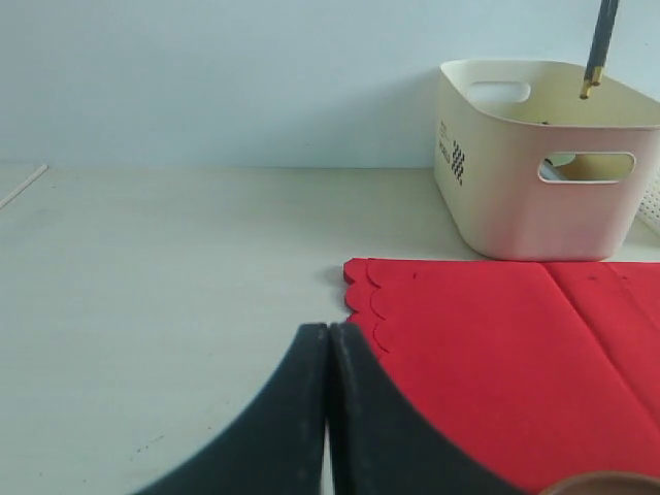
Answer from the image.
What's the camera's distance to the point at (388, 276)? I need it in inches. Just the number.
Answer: 17.7
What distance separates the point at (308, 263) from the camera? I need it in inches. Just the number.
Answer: 18.7
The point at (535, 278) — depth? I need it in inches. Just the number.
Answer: 17.5
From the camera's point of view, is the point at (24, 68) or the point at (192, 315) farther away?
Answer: point at (24, 68)
